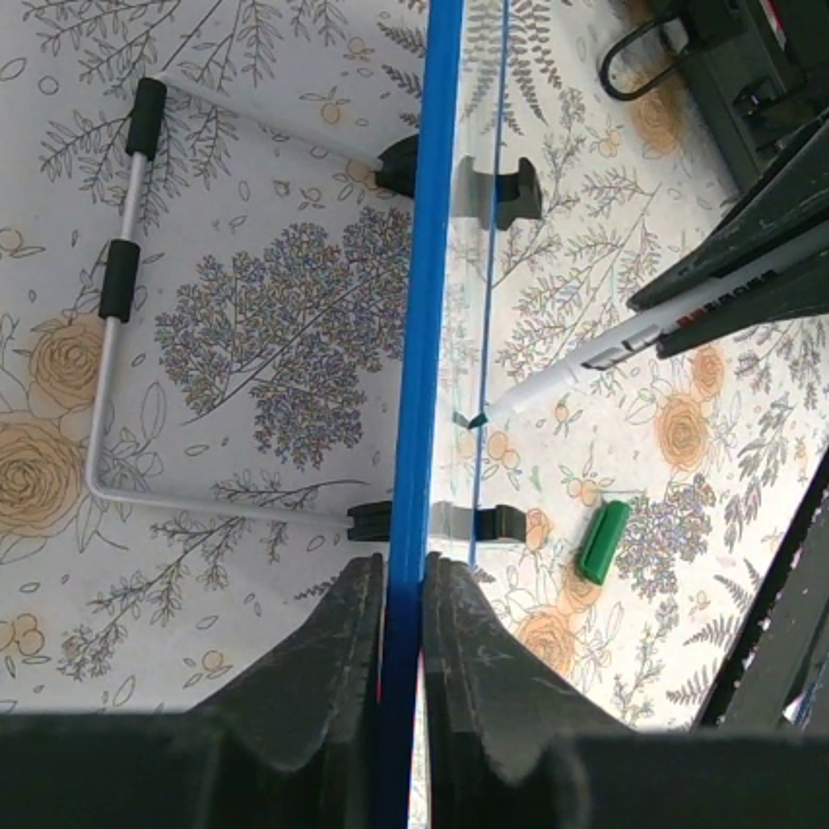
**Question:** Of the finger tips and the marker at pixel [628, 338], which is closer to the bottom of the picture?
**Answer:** the finger tips

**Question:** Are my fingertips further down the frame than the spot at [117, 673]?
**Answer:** no

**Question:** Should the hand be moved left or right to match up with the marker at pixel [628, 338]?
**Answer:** right

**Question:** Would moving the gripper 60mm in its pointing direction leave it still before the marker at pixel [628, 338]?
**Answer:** yes

